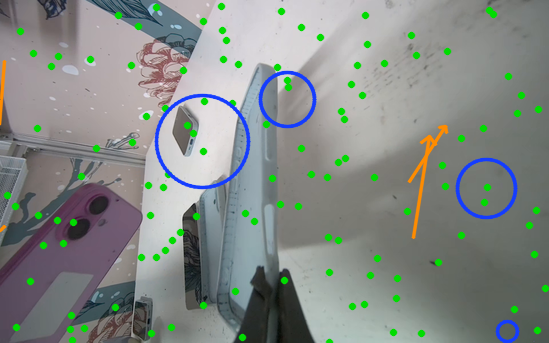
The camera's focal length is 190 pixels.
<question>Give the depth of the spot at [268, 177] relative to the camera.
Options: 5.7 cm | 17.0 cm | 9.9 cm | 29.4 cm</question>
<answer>9.9 cm</answer>
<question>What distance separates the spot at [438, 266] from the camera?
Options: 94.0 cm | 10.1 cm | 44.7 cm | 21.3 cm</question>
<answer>10.1 cm</answer>
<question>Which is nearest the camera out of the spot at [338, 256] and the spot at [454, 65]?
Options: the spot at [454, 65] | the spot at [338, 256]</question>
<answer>the spot at [454, 65]</answer>
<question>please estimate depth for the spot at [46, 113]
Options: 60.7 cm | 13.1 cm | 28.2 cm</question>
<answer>60.7 cm</answer>
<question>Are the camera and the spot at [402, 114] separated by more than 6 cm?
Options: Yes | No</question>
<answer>Yes</answer>
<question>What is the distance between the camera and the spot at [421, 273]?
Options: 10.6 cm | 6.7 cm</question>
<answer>10.6 cm</answer>
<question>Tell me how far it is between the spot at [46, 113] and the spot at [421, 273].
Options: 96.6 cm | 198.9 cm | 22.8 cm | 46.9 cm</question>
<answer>96.6 cm</answer>
